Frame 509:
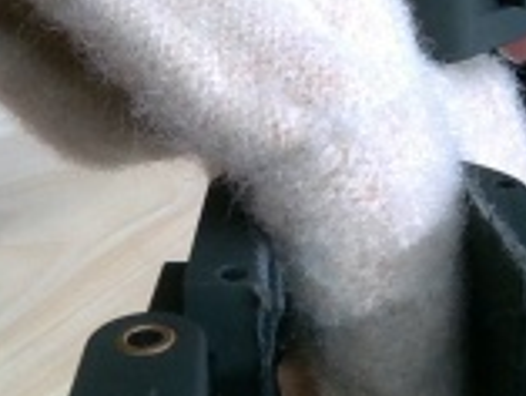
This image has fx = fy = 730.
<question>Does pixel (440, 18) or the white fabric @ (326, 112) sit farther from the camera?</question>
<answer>pixel (440, 18)</answer>
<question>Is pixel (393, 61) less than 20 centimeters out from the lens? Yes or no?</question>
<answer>yes</answer>
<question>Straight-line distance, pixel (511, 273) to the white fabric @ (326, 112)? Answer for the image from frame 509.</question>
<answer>2.6 centimeters</answer>
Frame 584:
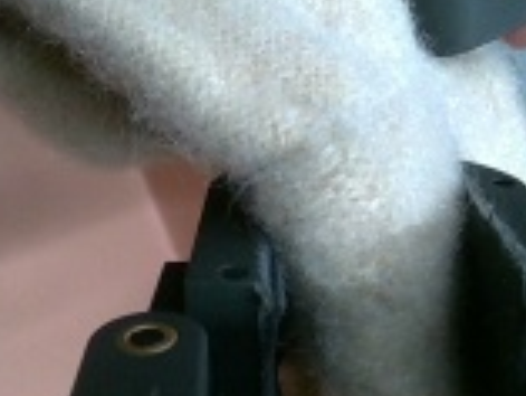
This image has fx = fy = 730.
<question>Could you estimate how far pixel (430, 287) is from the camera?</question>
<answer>8.5 centimeters</answer>
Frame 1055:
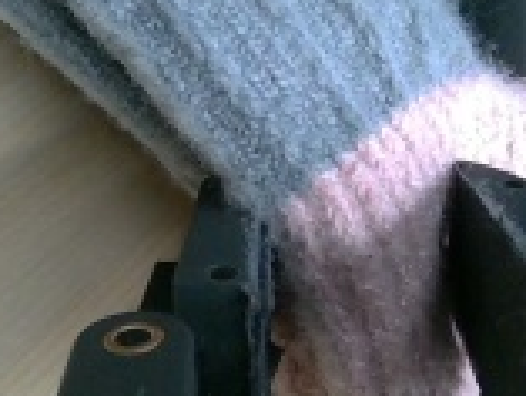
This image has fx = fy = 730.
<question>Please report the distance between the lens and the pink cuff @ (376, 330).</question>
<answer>9.0 centimeters</answer>
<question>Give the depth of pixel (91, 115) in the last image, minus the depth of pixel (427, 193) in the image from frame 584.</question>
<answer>4.8 centimeters</answer>
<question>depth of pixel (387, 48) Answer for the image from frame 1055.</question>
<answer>9.7 centimeters</answer>
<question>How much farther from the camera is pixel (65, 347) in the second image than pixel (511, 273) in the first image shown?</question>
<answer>15.3 centimeters</answer>
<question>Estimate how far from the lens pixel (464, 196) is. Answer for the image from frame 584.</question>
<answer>9.0 centimeters</answer>
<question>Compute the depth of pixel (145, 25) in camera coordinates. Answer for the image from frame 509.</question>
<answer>7.5 centimeters</answer>
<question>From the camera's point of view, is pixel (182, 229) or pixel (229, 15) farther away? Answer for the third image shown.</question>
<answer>pixel (182, 229)</answer>
